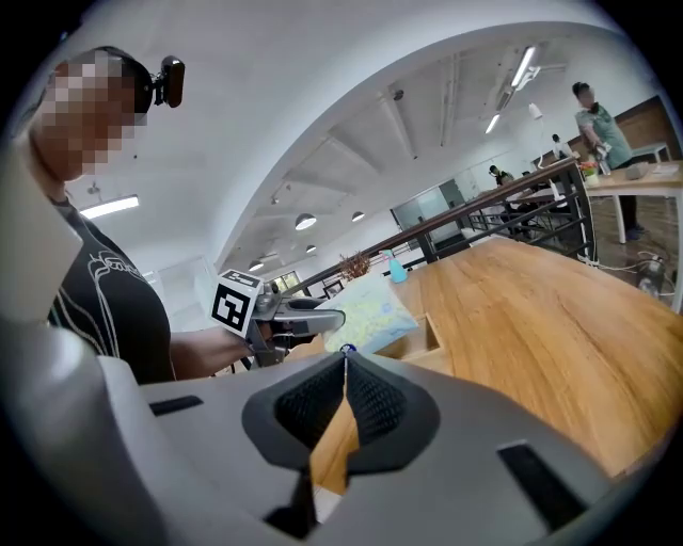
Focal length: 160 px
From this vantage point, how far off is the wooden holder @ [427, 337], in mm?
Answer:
297
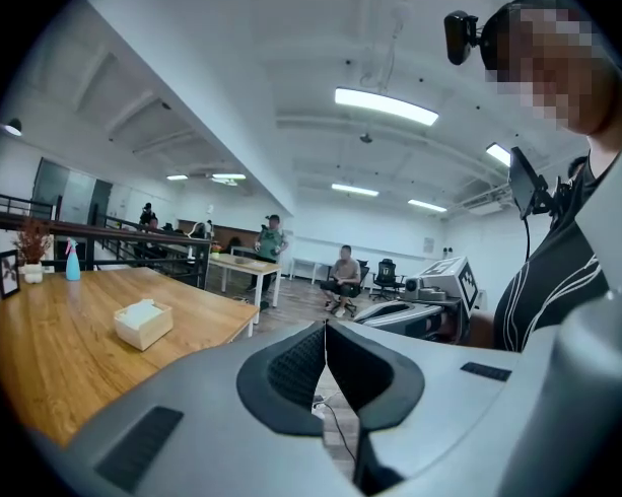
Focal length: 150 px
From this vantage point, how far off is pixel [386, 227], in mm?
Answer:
5088
